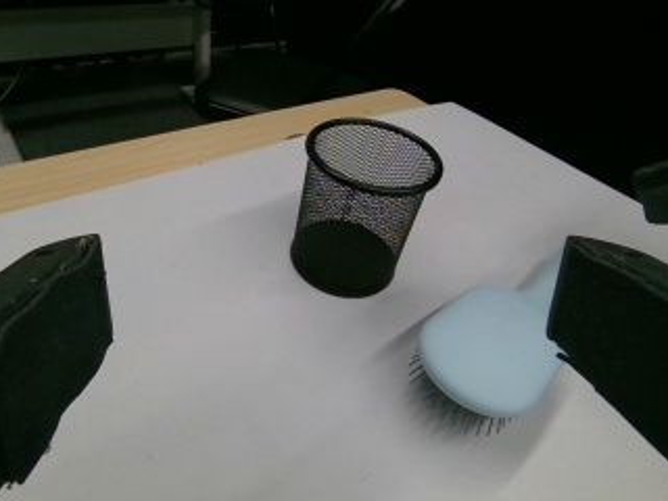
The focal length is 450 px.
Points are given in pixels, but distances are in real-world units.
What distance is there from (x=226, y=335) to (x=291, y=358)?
44mm

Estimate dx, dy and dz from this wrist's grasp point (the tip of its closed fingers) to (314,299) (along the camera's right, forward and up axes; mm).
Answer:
(-16, 214, -33)

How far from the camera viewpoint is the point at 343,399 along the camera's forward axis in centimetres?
27.2

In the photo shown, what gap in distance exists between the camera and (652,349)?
0.248 feet

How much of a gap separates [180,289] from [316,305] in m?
0.10

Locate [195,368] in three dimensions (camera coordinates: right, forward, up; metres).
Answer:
(-0.083, 0.265, -0.071)

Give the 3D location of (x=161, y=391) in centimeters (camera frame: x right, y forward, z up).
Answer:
(-9.8, 25.1, -8.0)

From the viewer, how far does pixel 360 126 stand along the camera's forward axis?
32.9 cm

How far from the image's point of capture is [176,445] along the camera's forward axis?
0.23 metres

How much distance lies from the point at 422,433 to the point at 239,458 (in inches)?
4.18

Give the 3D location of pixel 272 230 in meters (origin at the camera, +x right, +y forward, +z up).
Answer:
(-0.051, 0.371, 0.016)

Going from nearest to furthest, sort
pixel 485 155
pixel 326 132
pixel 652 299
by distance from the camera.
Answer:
pixel 652 299 < pixel 326 132 < pixel 485 155

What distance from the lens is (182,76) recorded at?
1991mm

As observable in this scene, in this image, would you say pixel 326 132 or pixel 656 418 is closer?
pixel 656 418

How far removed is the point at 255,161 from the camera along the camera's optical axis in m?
0.44

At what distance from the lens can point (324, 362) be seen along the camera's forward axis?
0.29 metres

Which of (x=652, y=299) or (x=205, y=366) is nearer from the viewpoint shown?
(x=652, y=299)

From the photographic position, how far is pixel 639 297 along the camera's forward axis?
7.7 cm

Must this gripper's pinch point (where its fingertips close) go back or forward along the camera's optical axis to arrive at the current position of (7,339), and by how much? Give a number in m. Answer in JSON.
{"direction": "back", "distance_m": 0.054}

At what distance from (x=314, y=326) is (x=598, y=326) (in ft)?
0.77

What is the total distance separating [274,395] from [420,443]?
0.09 metres

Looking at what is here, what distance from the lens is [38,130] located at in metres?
1.48

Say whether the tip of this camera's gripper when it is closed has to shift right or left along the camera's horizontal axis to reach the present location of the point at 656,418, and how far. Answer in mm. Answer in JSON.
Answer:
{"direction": "right", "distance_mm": 49}

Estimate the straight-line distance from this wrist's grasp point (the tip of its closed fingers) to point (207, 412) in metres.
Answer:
0.18

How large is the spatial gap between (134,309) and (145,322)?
1.3 cm

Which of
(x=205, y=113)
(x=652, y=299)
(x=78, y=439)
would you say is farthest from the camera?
(x=205, y=113)

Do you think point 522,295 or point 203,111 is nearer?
point 522,295
